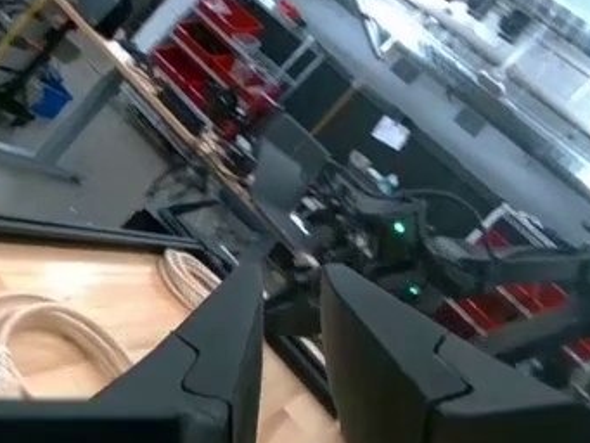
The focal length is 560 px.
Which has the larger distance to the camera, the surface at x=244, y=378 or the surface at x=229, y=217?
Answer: The surface at x=229, y=217.
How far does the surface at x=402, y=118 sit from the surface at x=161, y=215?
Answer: ~3.16 m.
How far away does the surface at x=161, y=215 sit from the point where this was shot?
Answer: ~1.45 m.
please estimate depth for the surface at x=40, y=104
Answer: ~3.38 m.
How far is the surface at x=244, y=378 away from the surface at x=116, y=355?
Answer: ~0.41 m.
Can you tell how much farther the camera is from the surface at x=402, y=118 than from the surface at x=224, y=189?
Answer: ~1.91 m.
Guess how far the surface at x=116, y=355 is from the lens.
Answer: ~0.45 m.
